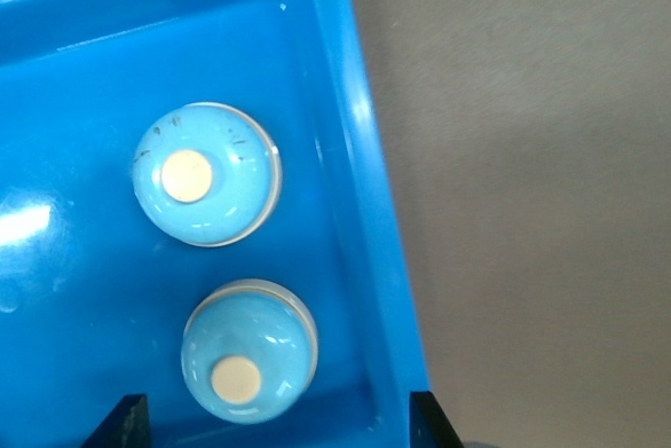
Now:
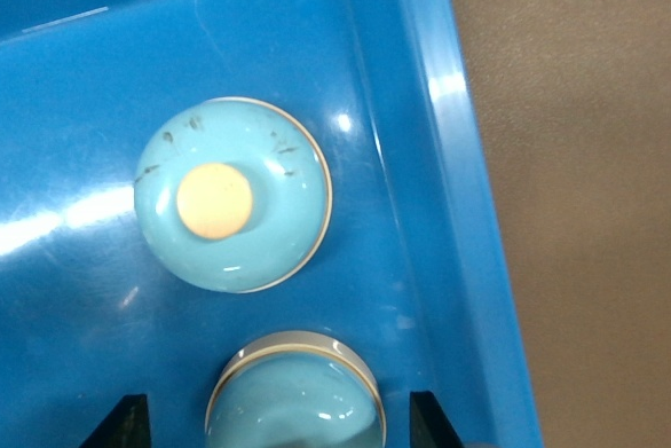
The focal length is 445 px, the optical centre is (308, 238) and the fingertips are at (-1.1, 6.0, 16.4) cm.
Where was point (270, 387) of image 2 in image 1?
[229, 313]
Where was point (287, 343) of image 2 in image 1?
[247, 286]
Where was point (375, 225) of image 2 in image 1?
[314, 203]
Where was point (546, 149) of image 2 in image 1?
[445, 146]
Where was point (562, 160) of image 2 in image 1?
[456, 154]
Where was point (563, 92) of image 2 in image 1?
[458, 103]
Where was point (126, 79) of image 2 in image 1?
[130, 87]
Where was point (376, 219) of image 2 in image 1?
[315, 199]
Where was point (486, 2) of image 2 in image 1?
[401, 34]
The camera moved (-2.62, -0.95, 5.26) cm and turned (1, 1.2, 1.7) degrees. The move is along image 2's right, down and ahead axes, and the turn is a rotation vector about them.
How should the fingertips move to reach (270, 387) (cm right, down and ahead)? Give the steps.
In image 1: (229, 313)
Lens distortion: small
With the camera's turn undone = (229, 313) rotated by (-1, -1.2, -1.7) degrees = (221, 324)
Shift in y = 324 - 387 = -63 px
Pixels from centre = 324 - 238 = 86 px
Depth = (focal length * move down - pixels from centre * move ahead) / shift = (445 * (-0.95) - 86 * 5.26) / (-63) = (-422.75 - 452.36) / (-63) = -875.11 / (-63) = 13.9 cm
Right of the camera = (x - centre x) * depth / focal length = (270 - 308) * 13.9 / 445 = -1.2 cm
Down from the camera = (y - centre y) * depth / focal length = (387 - 238) * 13.9 / 445 = 4.7 cm
Offset = (right, down, depth) - fingertips = (-1.2, 4.7, 13.9) - (-1.1, 6.0, 16.4) = (-0.1, -1.3, -2.5) cm
Between the fingers? maybe
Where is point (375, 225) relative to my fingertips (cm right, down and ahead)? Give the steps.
In image 1: (314, 203)
Lens distortion: small
With the camera's turn undone = (314, 203) rotated by (-1, -1.2, -1.7) degrees = (304, 211)
Shift in x = 304 - 375 = -71 px
Pixels from centre = 304 - 308 = -4 px
Depth = (focal length * move right - pixels from centre * move ahead) / shift = (445 * (-2.62) - (-4) * 5.26) / (-71) = (-1165.9 - (-21.04)) / (-71) = -1144.86 / (-71) = 16.1 cm
Right of the camera = (x - centre x) * depth / focal length = (375 - 308) * 16.1 / 445 = 2.4 cm
Down from the camera = (y - centre y) * depth / focal length = (225 - 238) * 16.1 / 445 = -0.5 cm
Offset = (right, down, depth) - fingertips = (2.4, -0.5, 16.1) - (-1.1, 6.0, 16.4) = (3.5, -6.5, -0.3) cm
Between the fingers? no
